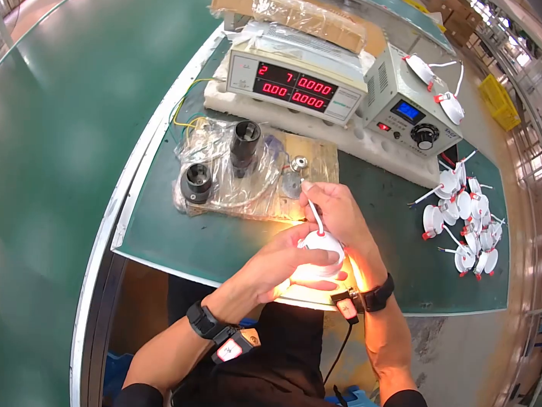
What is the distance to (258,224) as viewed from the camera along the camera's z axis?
38.0cm

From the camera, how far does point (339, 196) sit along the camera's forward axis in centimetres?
33.0

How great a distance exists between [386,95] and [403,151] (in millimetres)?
144

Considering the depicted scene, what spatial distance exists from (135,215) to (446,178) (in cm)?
66.1

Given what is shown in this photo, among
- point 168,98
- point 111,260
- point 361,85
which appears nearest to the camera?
point 361,85

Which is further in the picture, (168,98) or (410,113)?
(168,98)

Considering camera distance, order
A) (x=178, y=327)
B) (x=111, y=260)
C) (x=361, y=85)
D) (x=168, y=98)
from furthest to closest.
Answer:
(x=168, y=98), (x=111, y=260), (x=361, y=85), (x=178, y=327)

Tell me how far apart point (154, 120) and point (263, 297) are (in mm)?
386

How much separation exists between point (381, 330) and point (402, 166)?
32.9cm

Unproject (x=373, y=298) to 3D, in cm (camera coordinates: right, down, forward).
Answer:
(14.9, 13.7, 29.6)

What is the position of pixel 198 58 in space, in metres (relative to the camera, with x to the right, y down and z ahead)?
(-0.174, -0.357, 0.478)

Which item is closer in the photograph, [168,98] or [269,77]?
[269,77]

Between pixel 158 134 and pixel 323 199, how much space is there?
12.37 inches

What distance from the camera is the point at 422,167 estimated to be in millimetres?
453

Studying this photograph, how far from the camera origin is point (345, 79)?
0.991 ft

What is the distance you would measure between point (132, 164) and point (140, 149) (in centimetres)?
3.3

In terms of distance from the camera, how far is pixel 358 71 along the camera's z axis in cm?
32.6

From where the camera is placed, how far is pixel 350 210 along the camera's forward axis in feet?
1.008

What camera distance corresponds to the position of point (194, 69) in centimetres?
45.2

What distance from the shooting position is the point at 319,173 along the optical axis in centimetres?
41.0

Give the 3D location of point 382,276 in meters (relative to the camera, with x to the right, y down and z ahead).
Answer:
(0.161, 0.104, 0.301)

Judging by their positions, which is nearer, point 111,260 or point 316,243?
point 316,243

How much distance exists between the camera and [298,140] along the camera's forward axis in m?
0.424
